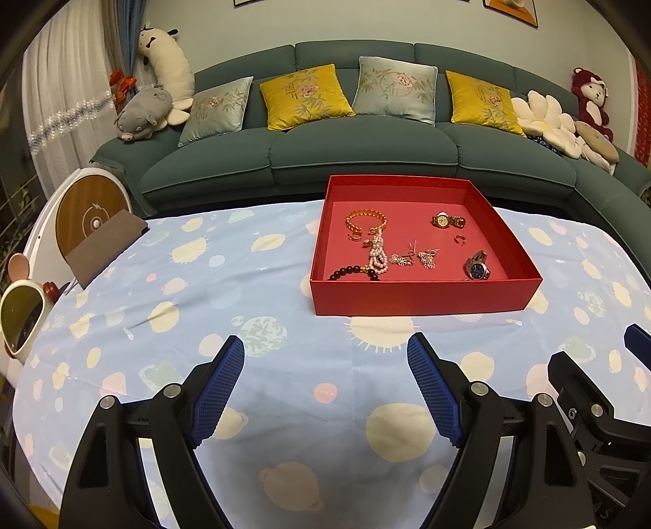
Checking: how far is the red box @ (423,295) from my camera right now, in mm? That's 213 mm.
How far back from the lens is the dark watch @ (476,267), in mm? Roughly 257 mm from the viewpoint.
Tell me the distance from the viewpoint to the gold watch @ (448,220). (Unit: mm) Somewhere near 336 mm.
The spot at (389,107) or the spot at (180,261): which one is nearer the camera? The nearer one is the spot at (180,261).
Which is closer to the camera if you compare the spot at (289,343) and the spot at (333,265)? The spot at (289,343), by the look of it.
